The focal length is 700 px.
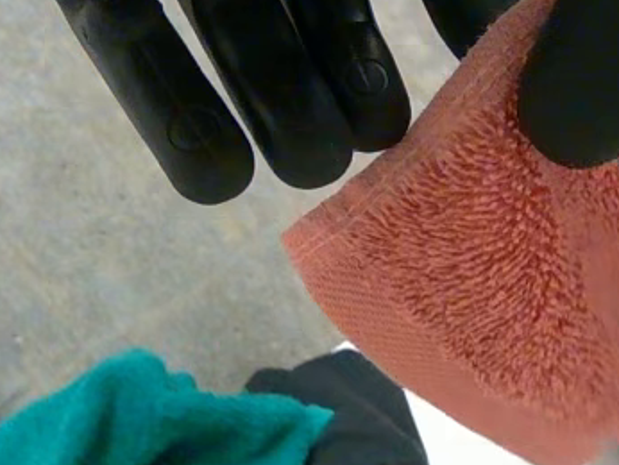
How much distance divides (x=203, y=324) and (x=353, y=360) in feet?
0.638

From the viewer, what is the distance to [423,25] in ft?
1.960

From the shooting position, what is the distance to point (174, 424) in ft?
1.227

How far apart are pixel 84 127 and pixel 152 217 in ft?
0.295

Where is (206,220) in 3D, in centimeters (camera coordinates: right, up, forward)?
(-8.6, 1.1, 61.1)

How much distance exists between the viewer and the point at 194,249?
615 mm

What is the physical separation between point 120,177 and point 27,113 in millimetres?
86

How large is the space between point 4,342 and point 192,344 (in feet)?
0.495

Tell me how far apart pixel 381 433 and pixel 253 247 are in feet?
0.844

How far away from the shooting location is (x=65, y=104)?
22.89 inches

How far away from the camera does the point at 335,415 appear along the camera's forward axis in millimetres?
431

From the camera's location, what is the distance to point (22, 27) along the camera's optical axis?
568mm

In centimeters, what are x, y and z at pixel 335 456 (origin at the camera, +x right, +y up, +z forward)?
(1.5, -12.3, 39.4)

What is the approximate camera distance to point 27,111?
58.0cm

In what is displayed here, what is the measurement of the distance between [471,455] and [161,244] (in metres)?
0.336

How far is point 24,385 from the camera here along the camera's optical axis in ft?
2.052

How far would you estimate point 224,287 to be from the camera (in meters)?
0.625

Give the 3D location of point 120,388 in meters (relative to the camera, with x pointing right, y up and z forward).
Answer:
(-0.094, -0.079, 0.373)
